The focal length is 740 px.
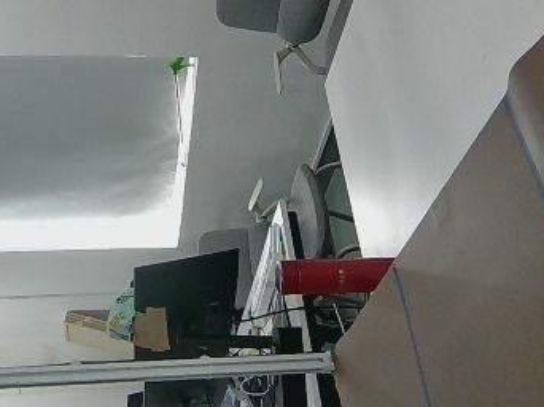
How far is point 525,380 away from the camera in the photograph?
2.644ft

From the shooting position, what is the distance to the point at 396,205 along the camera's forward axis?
4.621 feet

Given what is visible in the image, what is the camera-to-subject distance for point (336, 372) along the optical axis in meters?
1.454

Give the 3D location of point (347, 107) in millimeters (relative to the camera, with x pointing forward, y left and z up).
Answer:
(1675, -171, 219)

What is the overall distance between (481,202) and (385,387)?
1.441ft

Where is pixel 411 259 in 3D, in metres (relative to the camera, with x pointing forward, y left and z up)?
(1.085, -0.200, -0.081)

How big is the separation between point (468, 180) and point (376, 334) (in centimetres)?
41.2

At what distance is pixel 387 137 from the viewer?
1.442 metres

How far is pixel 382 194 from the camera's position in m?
1.480

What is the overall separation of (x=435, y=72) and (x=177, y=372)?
0.714m

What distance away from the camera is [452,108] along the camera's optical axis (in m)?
1.174

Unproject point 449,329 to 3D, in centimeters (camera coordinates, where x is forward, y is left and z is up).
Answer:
(97.3, -22.6, -16.1)

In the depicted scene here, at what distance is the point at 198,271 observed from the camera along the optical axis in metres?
2.214

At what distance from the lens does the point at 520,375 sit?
81.2 cm

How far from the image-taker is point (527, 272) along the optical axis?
31.17 inches

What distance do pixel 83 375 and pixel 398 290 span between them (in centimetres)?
61.7
